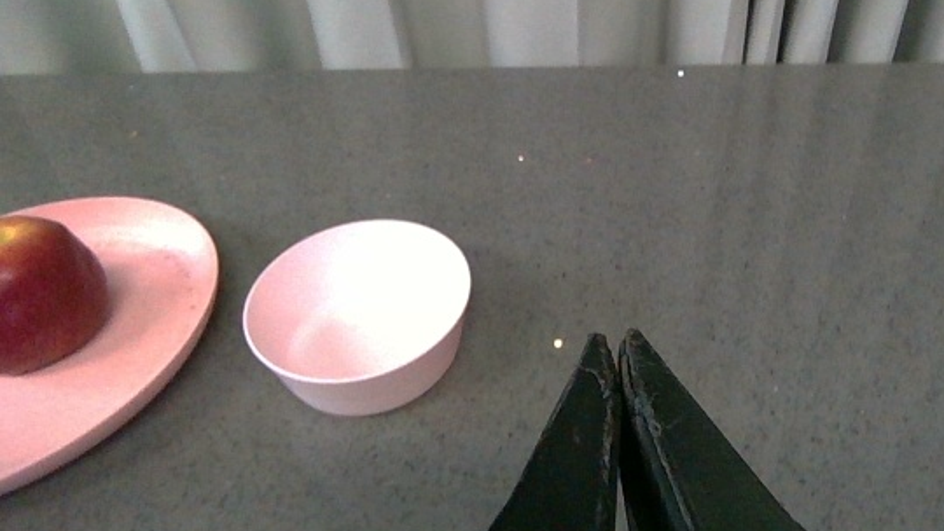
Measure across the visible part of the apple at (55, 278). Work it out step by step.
Actual size ≈ 7.7 cm
Edge pixels: (55, 222), (55, 360)
Size in pixels = 360 - 222 = 138 px
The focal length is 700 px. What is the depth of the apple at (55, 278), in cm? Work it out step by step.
Depth = focal length · actual size / size in pixels = 700 · 7.7 / 138 = 39.1 cm
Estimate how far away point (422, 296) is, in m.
0.432
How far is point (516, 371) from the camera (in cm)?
38.6
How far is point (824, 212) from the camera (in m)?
0.509
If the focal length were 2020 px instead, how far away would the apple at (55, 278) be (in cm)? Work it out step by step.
Depth = focal length · actual size / size in pixels = 2020 · 7.7 / 138 = 112.7 cm
